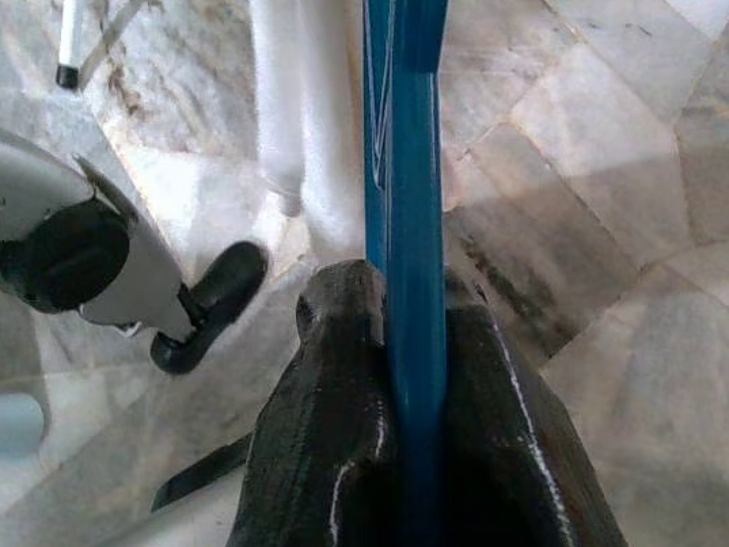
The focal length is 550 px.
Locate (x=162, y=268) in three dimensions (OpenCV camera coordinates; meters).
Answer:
(-0.163, -0.004, 0.451)

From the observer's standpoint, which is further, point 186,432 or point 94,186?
point 186,432

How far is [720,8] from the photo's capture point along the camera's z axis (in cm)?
71.3

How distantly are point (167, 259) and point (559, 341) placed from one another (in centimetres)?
45.2

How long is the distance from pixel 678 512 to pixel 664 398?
0.13 metres

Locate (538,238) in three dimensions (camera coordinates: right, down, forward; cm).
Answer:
(21.9, -4.3, 67.8)

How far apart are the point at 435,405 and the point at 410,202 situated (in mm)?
24

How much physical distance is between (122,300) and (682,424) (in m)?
0.61

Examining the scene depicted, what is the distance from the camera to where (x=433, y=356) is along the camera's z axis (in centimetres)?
6.2

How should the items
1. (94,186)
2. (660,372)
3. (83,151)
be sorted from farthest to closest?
(83,151) > (660,372) > (94,186)

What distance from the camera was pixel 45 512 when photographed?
2.235 ft

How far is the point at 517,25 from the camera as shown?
74.3 cm

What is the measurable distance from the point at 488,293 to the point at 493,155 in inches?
7.17

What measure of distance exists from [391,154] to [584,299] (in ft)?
2.12

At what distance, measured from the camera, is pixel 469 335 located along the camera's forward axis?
0.07m

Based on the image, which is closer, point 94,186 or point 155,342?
point 94,186

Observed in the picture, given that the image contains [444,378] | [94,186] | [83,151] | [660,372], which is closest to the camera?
[444,378]

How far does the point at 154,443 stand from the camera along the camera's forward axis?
27.03 inches

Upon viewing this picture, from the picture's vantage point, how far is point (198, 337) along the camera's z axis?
67.3cm

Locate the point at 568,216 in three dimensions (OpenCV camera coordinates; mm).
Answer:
(257, -71, 679)

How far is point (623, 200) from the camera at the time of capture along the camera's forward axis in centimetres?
67.4

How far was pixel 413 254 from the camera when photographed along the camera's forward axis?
65 mm

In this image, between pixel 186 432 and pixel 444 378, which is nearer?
pixel 444 378
